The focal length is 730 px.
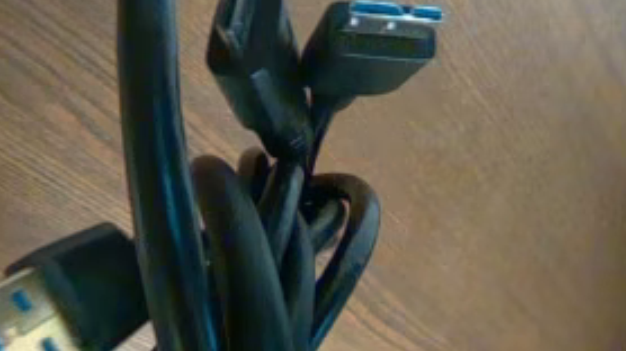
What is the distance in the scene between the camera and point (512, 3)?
0.525 m

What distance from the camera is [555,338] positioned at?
2.314 feet

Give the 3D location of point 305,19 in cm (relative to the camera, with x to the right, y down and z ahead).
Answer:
(-0.5, -8.2, 38.3)

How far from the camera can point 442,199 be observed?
512mm

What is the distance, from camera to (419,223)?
1.641ft

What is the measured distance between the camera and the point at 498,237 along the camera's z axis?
58.3cm

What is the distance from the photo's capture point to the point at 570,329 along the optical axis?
0.729m

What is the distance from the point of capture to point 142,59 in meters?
0.091

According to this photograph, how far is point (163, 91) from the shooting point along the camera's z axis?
0.091 metres

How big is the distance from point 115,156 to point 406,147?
0.211 m

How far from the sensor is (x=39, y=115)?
0.286m

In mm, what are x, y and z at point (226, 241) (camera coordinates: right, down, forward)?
(-11, 8, 92)

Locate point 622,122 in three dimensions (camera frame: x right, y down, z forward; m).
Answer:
(0.292, -0.050, 0.714)

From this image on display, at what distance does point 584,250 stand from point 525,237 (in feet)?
0.416

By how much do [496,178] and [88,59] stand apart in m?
0.354
